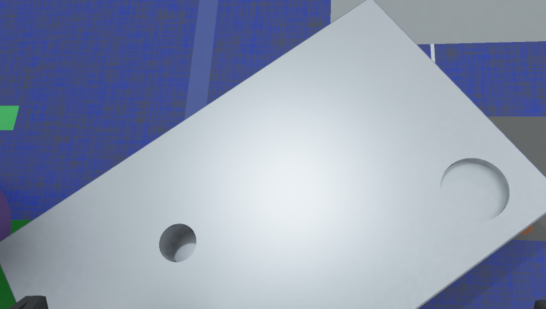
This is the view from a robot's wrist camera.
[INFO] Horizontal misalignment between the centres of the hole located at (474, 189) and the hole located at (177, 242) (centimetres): 9.5
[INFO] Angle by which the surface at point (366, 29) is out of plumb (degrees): 90
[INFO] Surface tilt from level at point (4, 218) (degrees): 90
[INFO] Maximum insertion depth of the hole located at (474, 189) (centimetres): 0.3
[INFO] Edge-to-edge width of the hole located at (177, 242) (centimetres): 1.2
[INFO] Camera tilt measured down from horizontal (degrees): 69
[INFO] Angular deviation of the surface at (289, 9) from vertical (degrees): 90
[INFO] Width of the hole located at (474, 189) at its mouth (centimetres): 2.0
